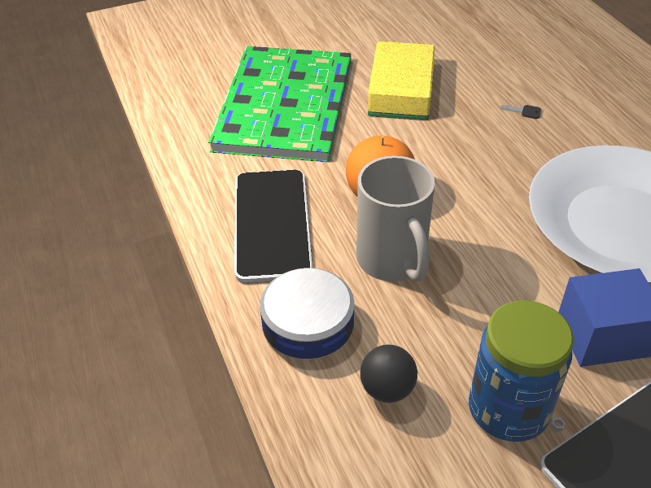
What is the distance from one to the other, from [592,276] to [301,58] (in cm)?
49.5

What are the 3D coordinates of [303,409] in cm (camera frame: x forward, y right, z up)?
(66.2, -1.9, -14.0)

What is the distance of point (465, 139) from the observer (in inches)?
35.84

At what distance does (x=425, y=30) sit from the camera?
1076 mm

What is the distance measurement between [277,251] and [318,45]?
0.390 m

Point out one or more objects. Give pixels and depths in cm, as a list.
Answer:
- ball (388, 373): 63.4 cm
- mug (394, 223): 70.3 cm

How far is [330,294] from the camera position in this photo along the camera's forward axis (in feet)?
2.310

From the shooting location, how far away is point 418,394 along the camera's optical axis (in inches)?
26.43

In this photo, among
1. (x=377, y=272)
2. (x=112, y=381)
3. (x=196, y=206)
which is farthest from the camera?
(x=112, y=381)

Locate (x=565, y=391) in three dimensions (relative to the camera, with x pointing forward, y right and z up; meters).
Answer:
(0.671, 0.206, -0.127)

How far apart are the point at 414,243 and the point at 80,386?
1085 millimetres

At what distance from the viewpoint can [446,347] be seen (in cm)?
70.5

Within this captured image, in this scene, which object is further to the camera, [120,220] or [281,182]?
[120,220]

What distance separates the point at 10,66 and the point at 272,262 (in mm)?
1966

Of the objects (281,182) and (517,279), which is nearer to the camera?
(517,279)

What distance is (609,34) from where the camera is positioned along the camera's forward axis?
3.486 feet

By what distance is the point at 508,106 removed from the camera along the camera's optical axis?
950 mm

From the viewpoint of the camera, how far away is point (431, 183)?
70.9 cm
